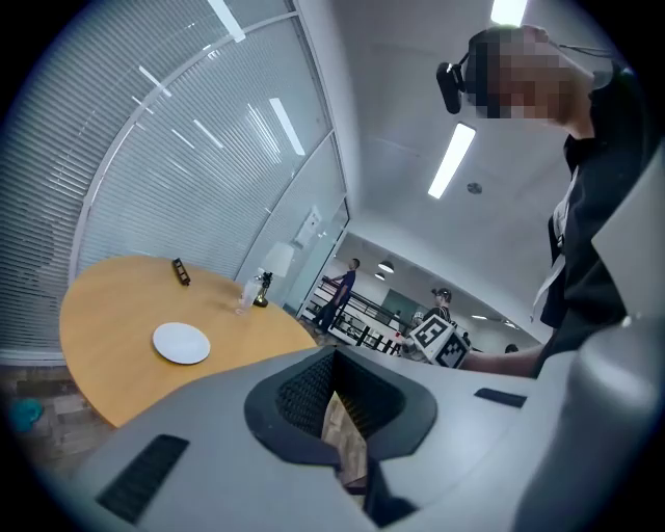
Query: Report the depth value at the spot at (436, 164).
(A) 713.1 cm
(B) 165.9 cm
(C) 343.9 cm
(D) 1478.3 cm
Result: B
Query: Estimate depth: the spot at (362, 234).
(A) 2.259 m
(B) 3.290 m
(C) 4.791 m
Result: B
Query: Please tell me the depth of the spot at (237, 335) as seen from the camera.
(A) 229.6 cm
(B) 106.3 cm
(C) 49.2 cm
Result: C
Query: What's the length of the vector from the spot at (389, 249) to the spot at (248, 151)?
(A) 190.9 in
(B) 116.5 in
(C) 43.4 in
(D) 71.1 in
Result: B
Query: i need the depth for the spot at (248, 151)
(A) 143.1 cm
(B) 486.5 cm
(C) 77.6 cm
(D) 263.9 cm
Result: C
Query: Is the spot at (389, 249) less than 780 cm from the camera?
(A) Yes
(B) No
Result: A
